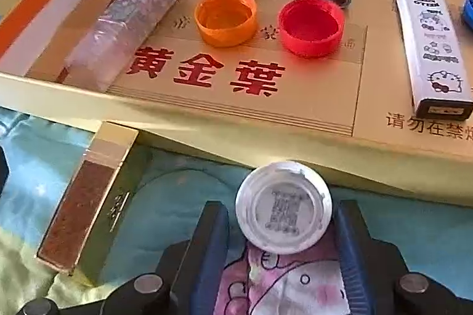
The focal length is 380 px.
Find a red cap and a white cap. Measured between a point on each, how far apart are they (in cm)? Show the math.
Red cap: at (310, 23), depth ≈ 18.2 cm
White cap: at (282, 201), depth ≈ 12.5 cm
Difference across the image ≈ 7.5 cm
Depth difference = 18.2 − 12.5 = 5.7 cm
Total distance = √(difference across the image² + depth difference²) = √(7.5² + 5.7²) = 9.4 cm
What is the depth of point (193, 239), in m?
0.097
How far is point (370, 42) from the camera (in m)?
0.180
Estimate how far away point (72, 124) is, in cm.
15.2
